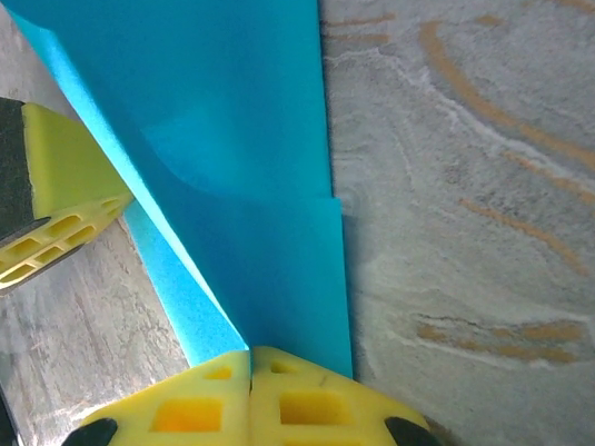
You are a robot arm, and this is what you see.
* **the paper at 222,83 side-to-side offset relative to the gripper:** 0.6 centimeters to the left
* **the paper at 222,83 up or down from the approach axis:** up
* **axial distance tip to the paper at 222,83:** 2.3 centimeters
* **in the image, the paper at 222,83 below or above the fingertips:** above
